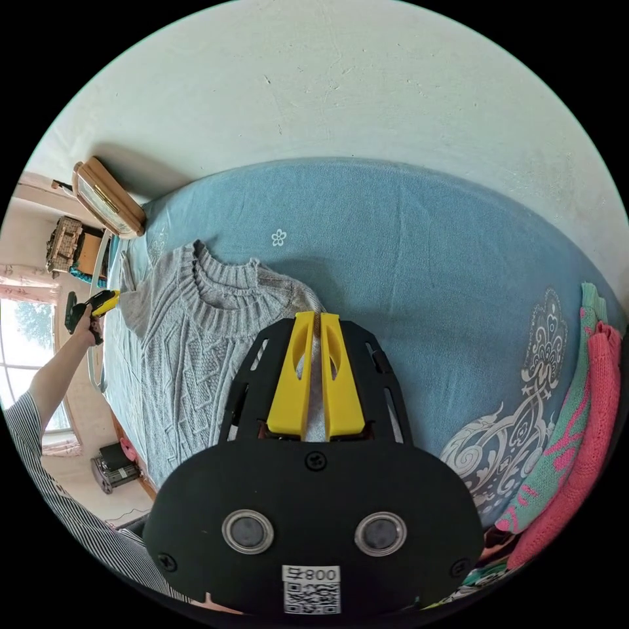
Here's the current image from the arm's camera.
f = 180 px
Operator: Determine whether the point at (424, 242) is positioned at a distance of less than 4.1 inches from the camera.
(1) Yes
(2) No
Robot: (2)
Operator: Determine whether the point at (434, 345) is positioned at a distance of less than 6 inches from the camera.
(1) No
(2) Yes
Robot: (1)
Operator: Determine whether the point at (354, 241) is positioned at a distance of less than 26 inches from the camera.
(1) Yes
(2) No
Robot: (1)
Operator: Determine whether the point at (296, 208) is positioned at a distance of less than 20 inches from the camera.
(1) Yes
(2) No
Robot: (1)
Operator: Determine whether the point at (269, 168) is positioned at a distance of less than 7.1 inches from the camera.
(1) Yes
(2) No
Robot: (2)
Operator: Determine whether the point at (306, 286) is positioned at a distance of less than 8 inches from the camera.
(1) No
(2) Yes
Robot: (1)
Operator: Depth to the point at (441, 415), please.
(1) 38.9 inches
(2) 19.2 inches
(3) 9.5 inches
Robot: (3)
